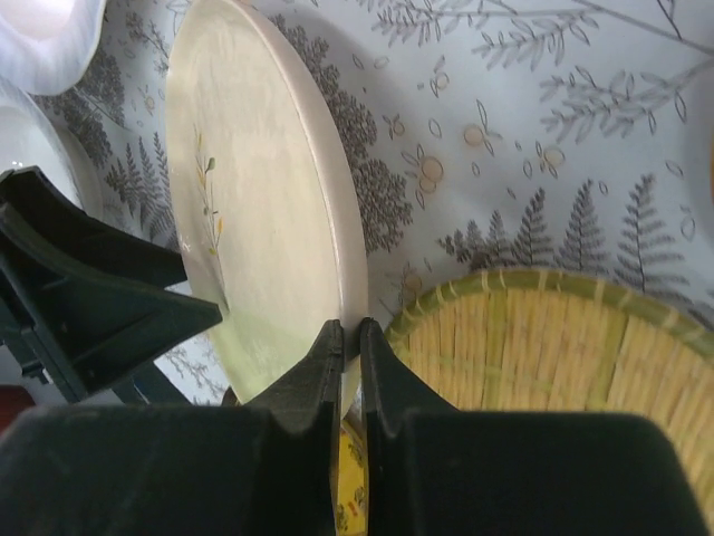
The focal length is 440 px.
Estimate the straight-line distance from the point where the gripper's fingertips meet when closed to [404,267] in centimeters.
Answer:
8.6

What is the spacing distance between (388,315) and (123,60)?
24.2cm

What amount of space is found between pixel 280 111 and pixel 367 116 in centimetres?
4.7

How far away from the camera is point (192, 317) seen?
25.2 cm

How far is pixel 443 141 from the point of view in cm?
19.3

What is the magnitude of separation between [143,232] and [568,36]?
318 mm

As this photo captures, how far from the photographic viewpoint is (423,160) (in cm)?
20.1

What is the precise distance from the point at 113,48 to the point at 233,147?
6.01 inches

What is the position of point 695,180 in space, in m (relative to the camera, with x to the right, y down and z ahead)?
(0.118, -0.032, 0.151)

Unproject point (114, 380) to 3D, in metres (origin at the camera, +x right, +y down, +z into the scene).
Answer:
(-0.130, 0.057, 0.232)

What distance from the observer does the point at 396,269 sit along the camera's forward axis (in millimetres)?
231

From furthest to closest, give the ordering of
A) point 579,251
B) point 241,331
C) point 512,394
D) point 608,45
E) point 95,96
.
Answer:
point 95,96, point 241,331, point 512,394, point 579,251, point 608,45

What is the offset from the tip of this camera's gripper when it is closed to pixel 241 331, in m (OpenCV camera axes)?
(-0.065, 0.014, 0.102)

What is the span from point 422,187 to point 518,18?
0.251 feet

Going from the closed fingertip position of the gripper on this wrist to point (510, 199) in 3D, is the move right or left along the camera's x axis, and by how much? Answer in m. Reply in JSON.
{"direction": "right", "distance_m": 0.067}

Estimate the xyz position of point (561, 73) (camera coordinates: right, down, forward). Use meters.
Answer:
(0.076, -0.074, 0.160)

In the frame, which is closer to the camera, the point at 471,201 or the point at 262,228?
the point at 471,201

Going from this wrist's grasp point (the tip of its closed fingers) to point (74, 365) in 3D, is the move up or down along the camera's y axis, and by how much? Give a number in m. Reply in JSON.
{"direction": "down", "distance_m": 0.028}

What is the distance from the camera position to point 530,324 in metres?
0.187

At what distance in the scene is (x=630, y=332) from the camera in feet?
0.534

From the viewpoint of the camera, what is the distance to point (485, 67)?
6.82 inches

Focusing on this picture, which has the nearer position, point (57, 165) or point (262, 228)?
point (262, 228)

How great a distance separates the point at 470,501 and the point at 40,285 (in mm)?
233

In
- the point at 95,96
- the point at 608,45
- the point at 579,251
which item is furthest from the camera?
the point at 95,96

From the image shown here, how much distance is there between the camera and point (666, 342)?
0.156m

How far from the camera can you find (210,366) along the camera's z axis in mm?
369

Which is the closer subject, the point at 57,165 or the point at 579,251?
the point at 579,251
